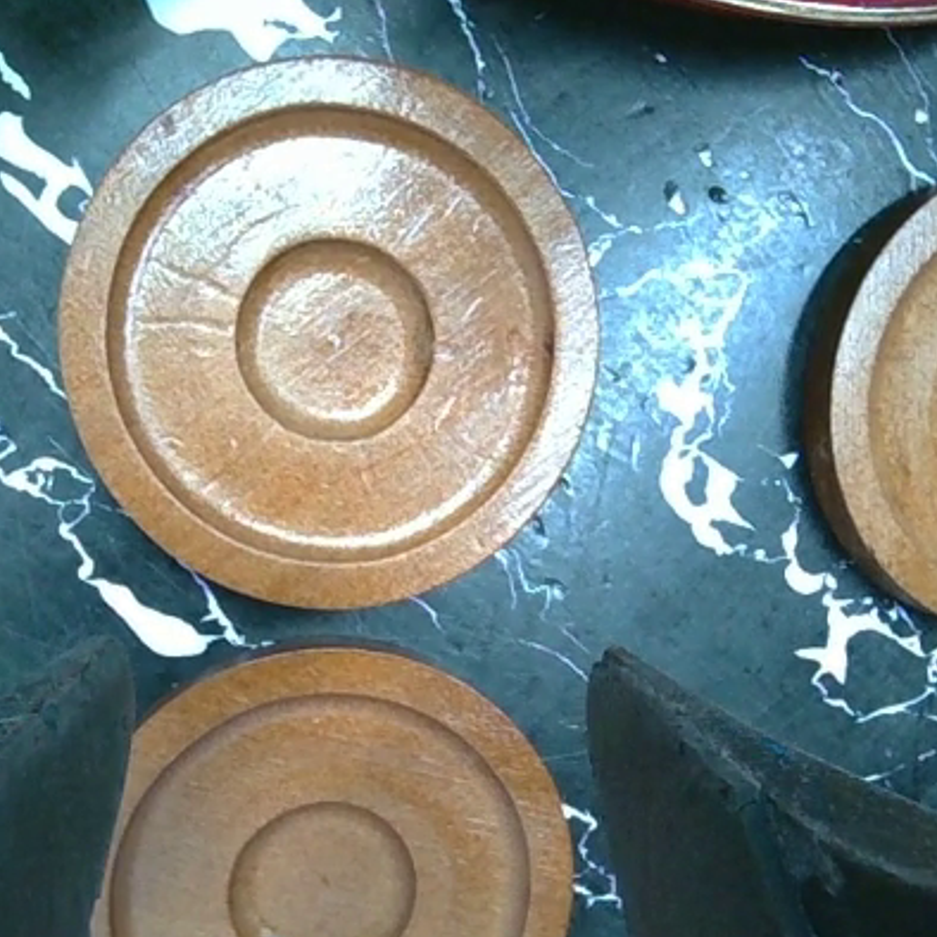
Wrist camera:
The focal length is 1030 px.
### For a two-finger grasp, how wide is the smooth round brown saucer at pixel (329, 326)?
About 4.2 inches, judging by the image.

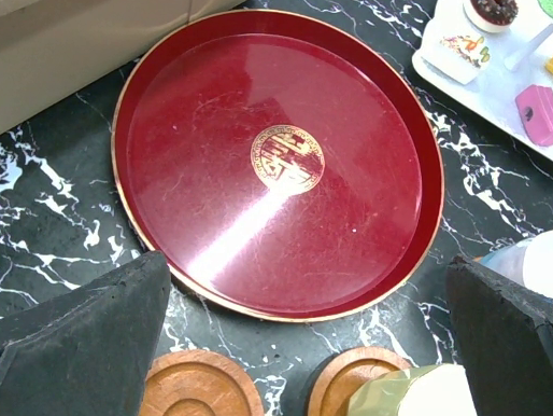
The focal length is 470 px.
### For a two-finger grasp, how wide is the red tray?
About 11.8 inches, judging by the image.

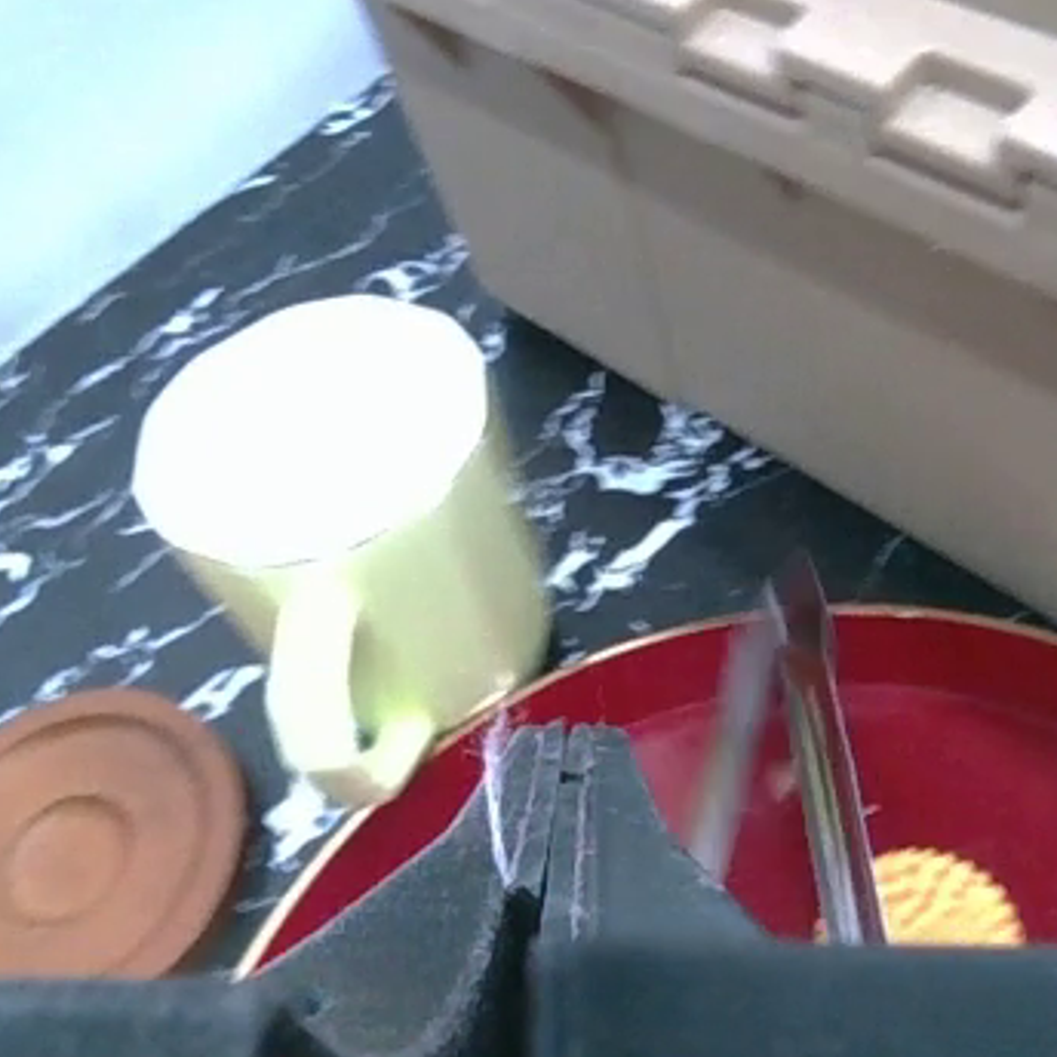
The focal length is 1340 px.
### For a two-finger grasp, how wide is the pale-yellow mug?
About 2.9 inches, judging by the image.

